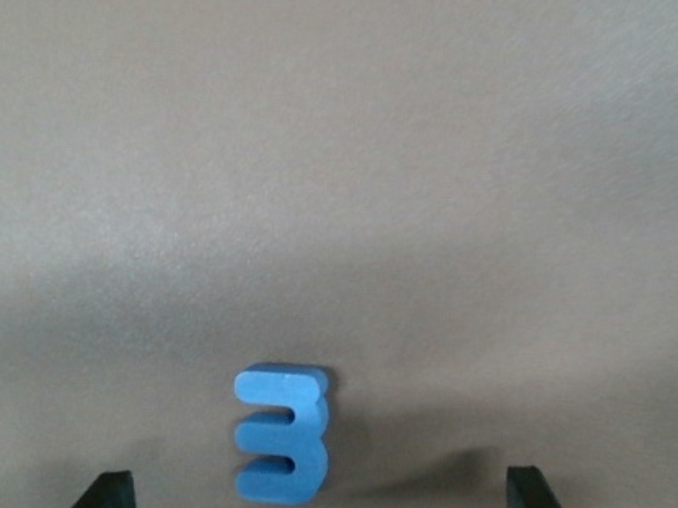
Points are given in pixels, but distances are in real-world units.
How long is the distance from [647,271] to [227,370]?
11.6 cm

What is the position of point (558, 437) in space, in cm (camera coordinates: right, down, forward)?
(5.7, 4.8, 16.1)

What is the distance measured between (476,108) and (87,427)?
147 mm

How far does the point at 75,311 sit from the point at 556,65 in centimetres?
15.2

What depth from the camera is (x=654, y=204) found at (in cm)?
15.1

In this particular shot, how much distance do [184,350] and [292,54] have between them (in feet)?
0.291

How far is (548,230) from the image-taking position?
0.517 ft

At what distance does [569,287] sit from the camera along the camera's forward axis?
0.158 metres

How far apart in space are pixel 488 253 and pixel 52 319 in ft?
0.427

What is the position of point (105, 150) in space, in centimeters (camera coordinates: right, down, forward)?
(-6.7, -3.0, 18.4)

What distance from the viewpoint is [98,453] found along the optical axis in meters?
0.194

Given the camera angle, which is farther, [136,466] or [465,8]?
[136,466]

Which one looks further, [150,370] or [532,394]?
[150,370]

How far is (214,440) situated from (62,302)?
62 mm

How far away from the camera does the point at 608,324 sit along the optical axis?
0.512ft

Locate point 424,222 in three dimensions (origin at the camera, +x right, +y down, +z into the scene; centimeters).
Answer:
(2.2, -0.8, 16.5)

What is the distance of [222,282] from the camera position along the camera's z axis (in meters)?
0.179

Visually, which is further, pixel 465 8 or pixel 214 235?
pixel 214 235

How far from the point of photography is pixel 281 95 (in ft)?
0.559

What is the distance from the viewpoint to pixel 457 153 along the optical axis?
0.161m

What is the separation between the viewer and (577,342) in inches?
6.22
